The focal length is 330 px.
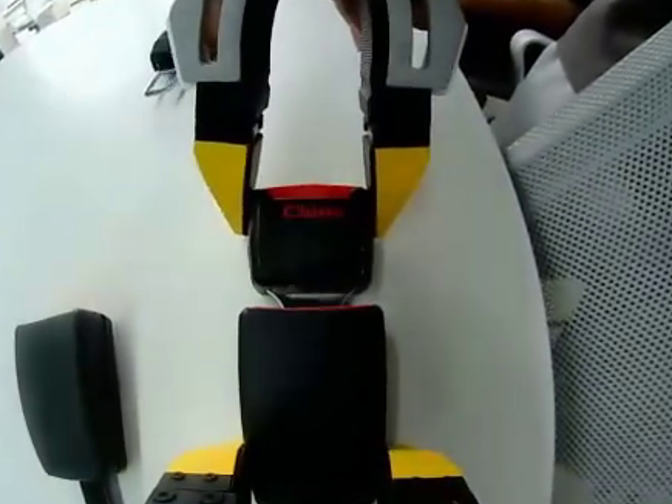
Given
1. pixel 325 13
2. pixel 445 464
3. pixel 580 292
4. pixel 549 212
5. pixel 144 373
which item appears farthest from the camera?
pixel 325 13

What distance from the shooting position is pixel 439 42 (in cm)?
8.7

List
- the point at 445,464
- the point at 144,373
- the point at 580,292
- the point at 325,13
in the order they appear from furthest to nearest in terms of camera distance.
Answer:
1. the point at 325,13
2. the point at 580,292
3. the point at 144,373
4. the point at 445,464

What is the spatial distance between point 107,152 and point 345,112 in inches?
5.86

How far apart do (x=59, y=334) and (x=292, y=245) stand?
4.19 inches

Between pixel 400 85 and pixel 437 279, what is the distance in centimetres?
8.3

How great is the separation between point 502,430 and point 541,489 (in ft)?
0.149

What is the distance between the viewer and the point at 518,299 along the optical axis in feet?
0.460

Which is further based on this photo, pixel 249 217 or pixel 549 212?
pixel 549 212

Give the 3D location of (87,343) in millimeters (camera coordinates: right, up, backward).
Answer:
(-100, -35, -100)

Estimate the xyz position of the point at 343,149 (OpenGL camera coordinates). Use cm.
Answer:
(0.5, 5.4, -16.6)

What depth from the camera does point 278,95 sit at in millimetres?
181

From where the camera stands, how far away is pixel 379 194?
123 mm

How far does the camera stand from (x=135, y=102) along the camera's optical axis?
7.09 inches

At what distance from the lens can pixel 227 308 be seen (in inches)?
5.16

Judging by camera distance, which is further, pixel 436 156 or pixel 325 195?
pixel 436 156

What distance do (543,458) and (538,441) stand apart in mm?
10

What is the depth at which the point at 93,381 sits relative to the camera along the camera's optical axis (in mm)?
97

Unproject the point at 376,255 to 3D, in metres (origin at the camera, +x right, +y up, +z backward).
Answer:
(0.018, -0.002, -0.144)

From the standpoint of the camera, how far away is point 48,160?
0.162 m

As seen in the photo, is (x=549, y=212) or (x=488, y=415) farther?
(x=549, y=212)

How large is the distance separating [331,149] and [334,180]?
0.066 feet

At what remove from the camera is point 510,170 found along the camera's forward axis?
185mm
